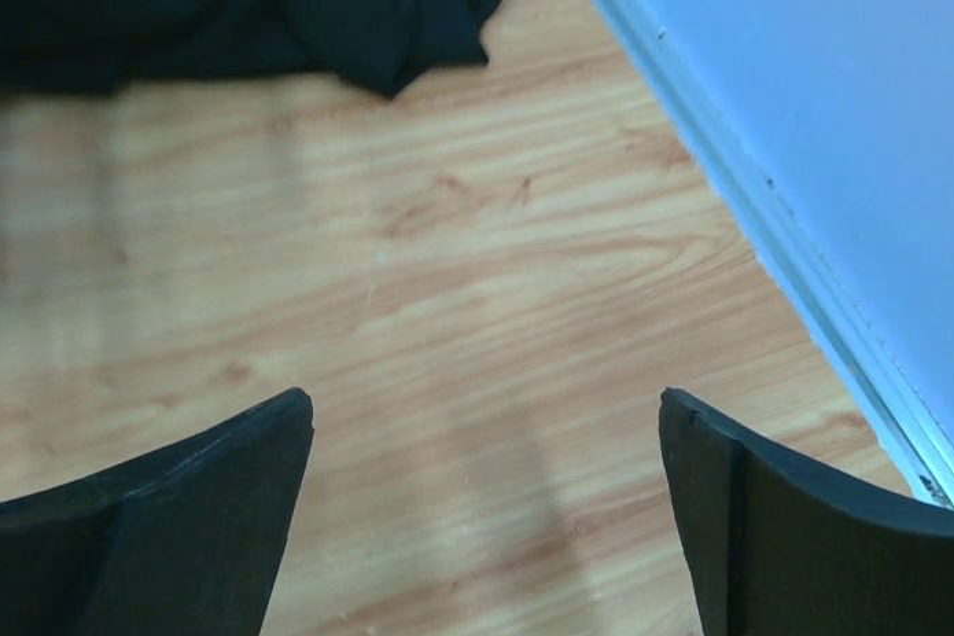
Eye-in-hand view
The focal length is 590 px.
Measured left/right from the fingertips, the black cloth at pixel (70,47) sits 0.21 m to the left.
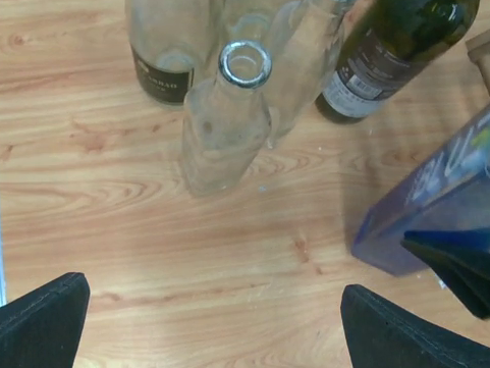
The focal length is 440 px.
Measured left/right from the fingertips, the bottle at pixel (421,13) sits 0.15 m to the right.
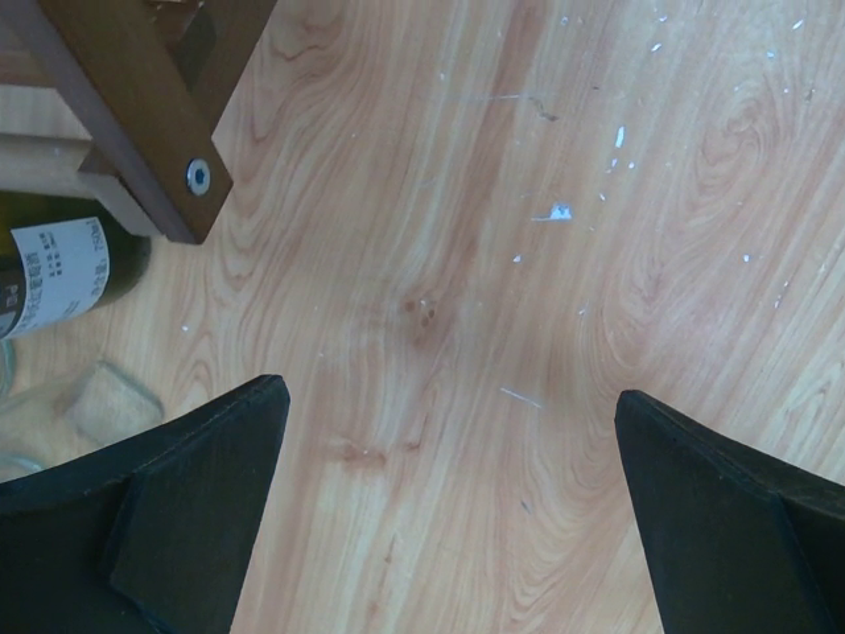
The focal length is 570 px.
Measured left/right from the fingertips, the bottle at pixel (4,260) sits 0.17 m to the left.
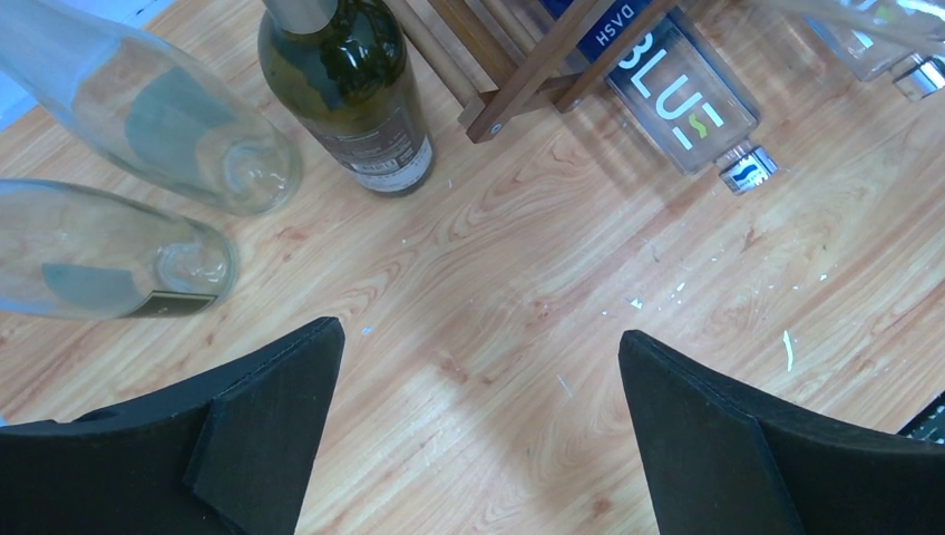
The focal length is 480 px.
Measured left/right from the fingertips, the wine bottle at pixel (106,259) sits 0.22 m to the left.
